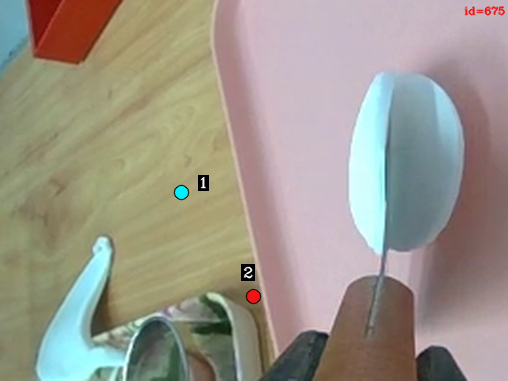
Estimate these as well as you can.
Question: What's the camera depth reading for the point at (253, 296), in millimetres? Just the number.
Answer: 400

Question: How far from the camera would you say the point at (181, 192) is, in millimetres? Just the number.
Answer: 473

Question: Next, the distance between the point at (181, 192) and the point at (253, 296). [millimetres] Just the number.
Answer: 97

